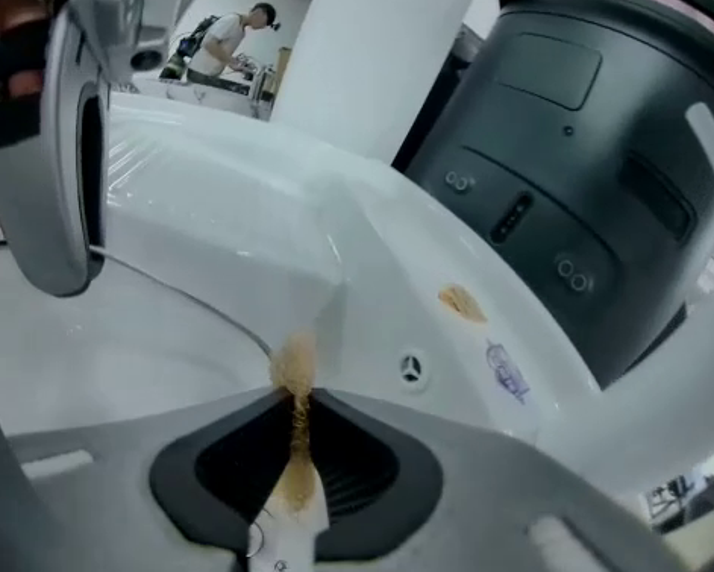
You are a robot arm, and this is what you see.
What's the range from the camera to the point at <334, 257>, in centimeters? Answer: 23.5 cm
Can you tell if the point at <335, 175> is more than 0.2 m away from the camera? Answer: yes
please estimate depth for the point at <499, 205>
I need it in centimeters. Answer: 33.7 cm
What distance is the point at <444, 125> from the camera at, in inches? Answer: 16.0 in
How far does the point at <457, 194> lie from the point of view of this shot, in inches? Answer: 15.3 in
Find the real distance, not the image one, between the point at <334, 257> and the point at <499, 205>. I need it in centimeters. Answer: 28.7 cm
